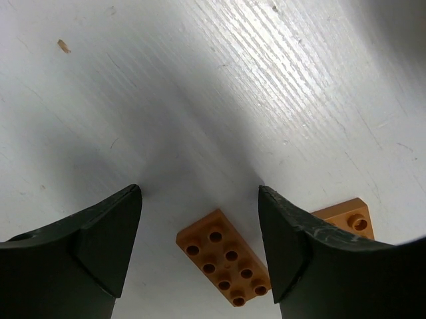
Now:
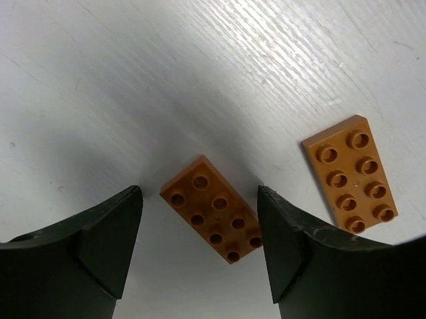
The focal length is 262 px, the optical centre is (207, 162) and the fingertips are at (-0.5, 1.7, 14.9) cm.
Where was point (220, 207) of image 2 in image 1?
[230, 258]
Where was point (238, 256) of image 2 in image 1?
[243, 301]
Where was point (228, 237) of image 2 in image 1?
[235, 283]
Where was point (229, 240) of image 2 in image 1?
[236, 286]
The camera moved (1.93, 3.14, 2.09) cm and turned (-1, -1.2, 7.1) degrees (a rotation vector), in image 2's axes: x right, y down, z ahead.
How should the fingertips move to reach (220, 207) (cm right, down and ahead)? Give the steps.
Match in image 1: (230, 258)
Lens distortion: small
Without the rotation = (230, 258) rotated by (1, 1.2, -7.1) degrees = (247, 249)
Disparity in y = 249 - 207 = 42 px
Pixels from centre = 249 - 162 = 87 px
Depth = (focal length * move down - pixels from centre * move ahead) / disparity = (262 * 3.14 - 87 * 2.09) / 42 = (822.68 - 181.83) / 42 = 640.85 / 42 = 15.3 cm
Right of the camera = (x - centre x) * depth / focal length = (220 - 207) * 15.3 / 262 = 0.8 cm
Down from the camera = (y - centre y) * depth / focal length = (207 - 162) * 15.3 / 262 = 2.6 cm
Offset = (right, down, depth) - fingertips = (0.8, 2.6, 15.3) - (-0.5, 1.7, 14.9) = (1.3, 0.9, 0.4) cm
Between the fingers? yes
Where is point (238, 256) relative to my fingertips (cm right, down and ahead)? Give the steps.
Match in image 1: (243, 301)
Lens distortion: small
Without the rotation = (243, 301) rotated by (1, 1.2, -7.1) degrees = (265, 290)
Disparity in y = 290 - 256 = 34 px
Pixels from centre = 290 - 162 = 128 px
Depth = (focal length * move down - pixels from centre * move ahead) / disparity = (262 * 3.14 - 128 * 2.09) / 34 = (822.68 - 267.52) / 34 = 555.16 / 34 = 16.3 cm
Right of the camera = (x - centre x) * depth / focal length = (238 - 207) * 16.3 / 262 = 1.9 cm
Down from the camera = (y - centre y) * depth / focal length = (256 - 162) * 16.3 / 262 = 5.8 cm
Offset = (right, down, depth) - fingertips = (1.9, 5.8, 16.3) - (-0.5, 1.7, 14.9) = (2.4, 4.1, 1.4) cm
Between the fingers? no
